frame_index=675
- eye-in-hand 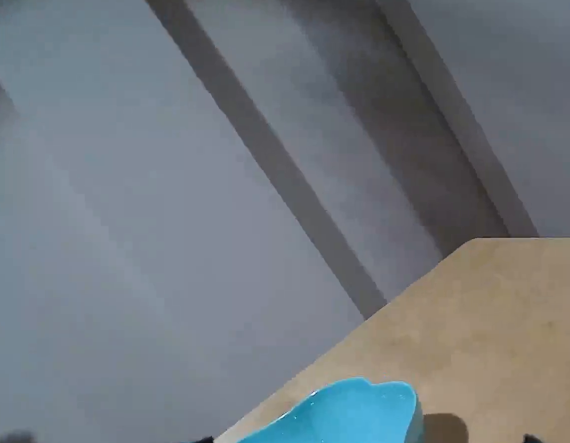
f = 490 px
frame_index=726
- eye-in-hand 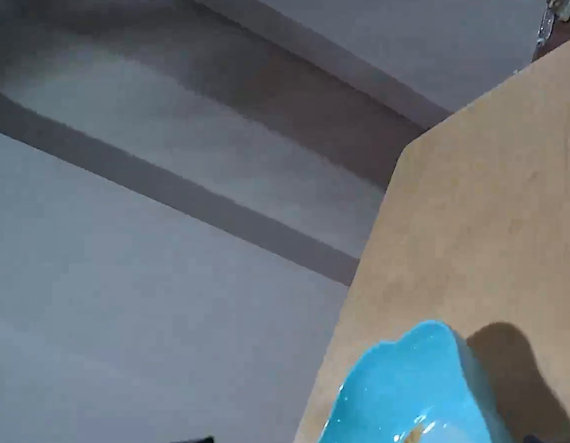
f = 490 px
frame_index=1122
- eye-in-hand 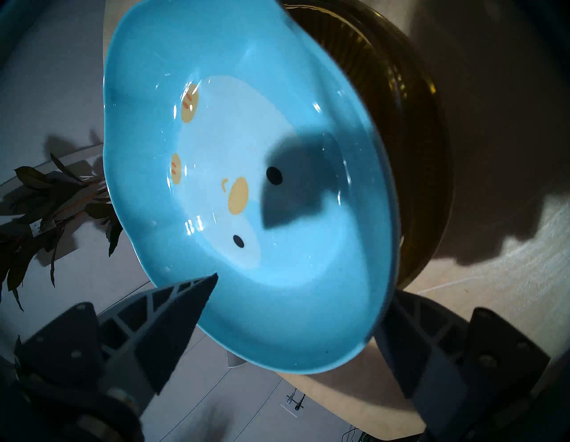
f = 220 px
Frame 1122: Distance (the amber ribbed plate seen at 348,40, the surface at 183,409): 225 centimeters
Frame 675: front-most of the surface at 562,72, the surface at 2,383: The surface at 2,383
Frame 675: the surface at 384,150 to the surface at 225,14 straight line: 76 centimeters
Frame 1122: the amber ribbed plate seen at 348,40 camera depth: 9 centimeters
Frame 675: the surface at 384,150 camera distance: 192 centimeters
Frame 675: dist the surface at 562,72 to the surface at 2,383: 240 centimeters
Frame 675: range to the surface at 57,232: 165 centimeters
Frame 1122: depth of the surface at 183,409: 145 centimeters
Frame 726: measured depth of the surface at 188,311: 148 centimeters
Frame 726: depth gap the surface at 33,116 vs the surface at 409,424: 137 centimeters
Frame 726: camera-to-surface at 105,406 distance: 153 centimeters
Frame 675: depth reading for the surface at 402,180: 193 centimeters
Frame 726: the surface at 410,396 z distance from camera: 31 centimeters
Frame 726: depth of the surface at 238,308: 152 centimeters
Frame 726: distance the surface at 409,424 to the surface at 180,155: 158 centimeters
